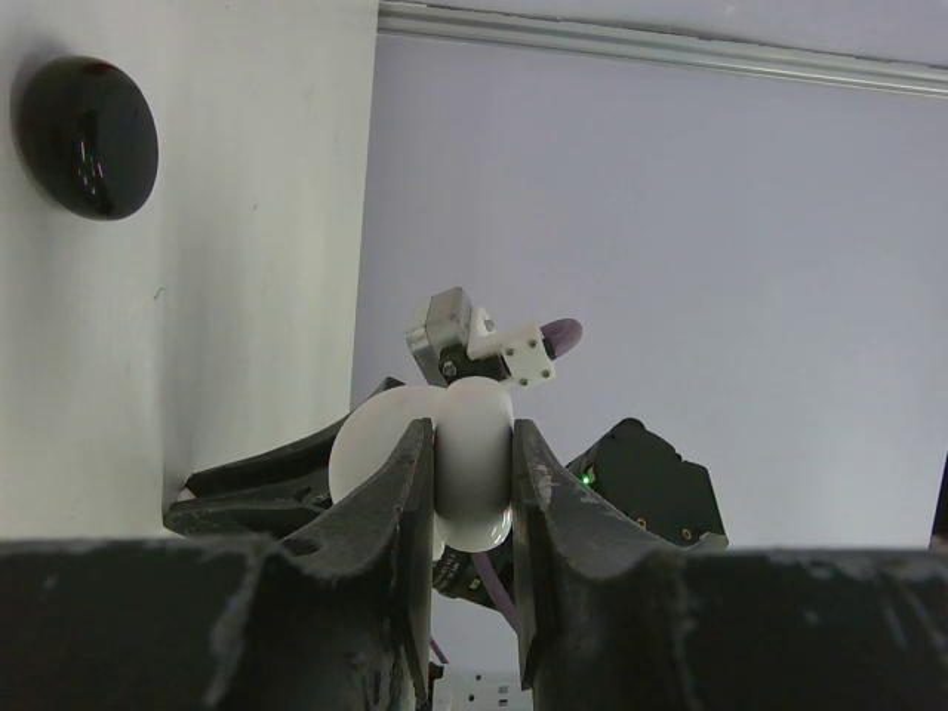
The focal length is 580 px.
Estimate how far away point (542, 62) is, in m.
0.785
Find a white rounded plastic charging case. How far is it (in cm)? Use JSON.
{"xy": [467, 489], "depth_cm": 13.8}
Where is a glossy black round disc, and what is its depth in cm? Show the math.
Pixel: (89, 137)
Opposite edges: (85, 57), (85, 217)
Span in pixels = 217 − 57 = 160 px
Actual span ≈ 4.7 cm
Distance = focal length × actual span / span in pixels = 580 × 4.7 / 160 = 17.0 cm
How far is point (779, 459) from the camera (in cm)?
86.1
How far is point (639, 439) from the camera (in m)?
0.245
